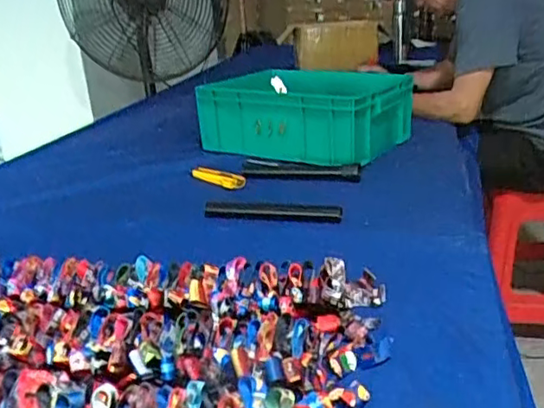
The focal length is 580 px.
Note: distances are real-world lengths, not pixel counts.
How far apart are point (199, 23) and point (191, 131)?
2.669 ft

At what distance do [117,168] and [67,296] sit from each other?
1.879 feet

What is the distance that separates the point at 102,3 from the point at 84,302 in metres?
1.454

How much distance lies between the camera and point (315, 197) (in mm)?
1060

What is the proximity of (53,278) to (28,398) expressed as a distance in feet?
0.793

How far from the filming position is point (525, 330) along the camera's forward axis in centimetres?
170.3

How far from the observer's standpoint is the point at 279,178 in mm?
1076

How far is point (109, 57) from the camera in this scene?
1.930 metres

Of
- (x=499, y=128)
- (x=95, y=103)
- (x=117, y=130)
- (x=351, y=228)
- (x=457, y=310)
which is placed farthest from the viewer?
(x=95, y=103)

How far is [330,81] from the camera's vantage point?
1.184 meters

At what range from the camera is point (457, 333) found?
616mm

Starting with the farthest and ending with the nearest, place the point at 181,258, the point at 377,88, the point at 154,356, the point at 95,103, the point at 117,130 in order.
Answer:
the point at 95,103 → the point at 117,130 → the point at 377,88 → the point at 181,258 → the point at 154,356

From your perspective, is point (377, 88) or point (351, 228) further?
point (377, 88)

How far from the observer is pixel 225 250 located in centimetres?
97.0

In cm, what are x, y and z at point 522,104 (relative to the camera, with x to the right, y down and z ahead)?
(64.1, -25.6, 144.5)

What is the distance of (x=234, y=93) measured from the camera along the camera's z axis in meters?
1.201

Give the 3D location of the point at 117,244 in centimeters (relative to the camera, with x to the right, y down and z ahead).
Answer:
(-25.9, 6.8, 98.6)

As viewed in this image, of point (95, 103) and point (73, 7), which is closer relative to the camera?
point (73, 7)

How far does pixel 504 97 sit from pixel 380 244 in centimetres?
73.1

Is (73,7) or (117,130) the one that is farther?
(73,7)

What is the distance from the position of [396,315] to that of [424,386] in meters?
0.096

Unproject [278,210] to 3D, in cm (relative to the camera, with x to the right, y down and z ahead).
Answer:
(1.1, 1.0, 89.2)

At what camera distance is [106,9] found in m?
1.876
